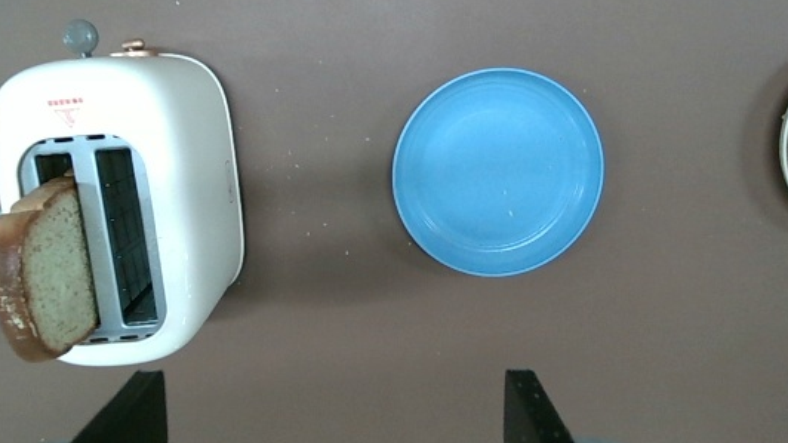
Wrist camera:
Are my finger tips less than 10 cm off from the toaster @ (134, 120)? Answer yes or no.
no
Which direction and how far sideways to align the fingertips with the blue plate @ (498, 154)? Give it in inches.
In the left-right direction, the blue plate @ (498, 154) is displaced from the claw by 5.1 in right.
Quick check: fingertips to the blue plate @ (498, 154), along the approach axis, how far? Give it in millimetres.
Ignoring sideways offset, the blue plate @ (498, 154) is ahead of the fingertips along the gripper's axis by 391 mm.
